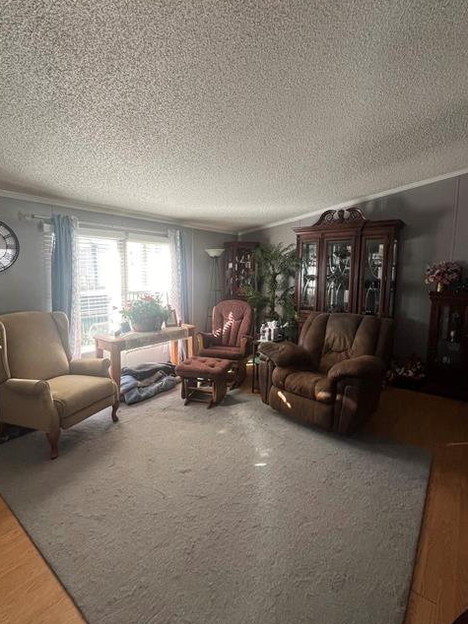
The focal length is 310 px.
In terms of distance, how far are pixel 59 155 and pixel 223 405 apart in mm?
2654

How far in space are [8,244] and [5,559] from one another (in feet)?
8.35

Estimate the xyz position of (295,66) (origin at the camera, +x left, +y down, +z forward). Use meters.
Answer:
(-0.29, -1.17, 1.44)

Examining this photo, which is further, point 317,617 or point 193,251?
point 193,251

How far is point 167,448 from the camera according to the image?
246 cm

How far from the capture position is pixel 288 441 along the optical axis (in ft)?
8.43

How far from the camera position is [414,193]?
388 cm

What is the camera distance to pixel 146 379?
3.83m

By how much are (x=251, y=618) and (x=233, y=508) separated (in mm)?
577

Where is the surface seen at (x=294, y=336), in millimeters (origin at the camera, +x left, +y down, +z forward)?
(-892, 355, 4608)

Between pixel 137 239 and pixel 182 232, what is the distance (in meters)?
0.77

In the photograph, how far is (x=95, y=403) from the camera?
2.64 m

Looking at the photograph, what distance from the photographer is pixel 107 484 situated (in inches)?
80.6

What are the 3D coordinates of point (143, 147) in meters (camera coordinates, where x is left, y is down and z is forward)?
(0.65, -1.18, 2.17)

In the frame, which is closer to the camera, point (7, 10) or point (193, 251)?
point (7, 10)

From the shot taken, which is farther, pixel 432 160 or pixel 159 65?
pixel 432 160

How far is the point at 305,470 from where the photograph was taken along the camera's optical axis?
2.20 metres

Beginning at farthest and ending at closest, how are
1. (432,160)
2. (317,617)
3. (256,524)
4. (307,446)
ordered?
1. (432,160)
2. (307,446)
3. (256,524)
4. (317,617)

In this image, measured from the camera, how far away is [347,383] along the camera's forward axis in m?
2.50

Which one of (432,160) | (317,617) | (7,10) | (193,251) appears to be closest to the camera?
(7,10)

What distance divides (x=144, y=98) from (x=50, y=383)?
91.5 inches

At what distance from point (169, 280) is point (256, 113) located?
3.06 metres

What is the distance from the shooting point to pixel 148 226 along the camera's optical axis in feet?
14.0
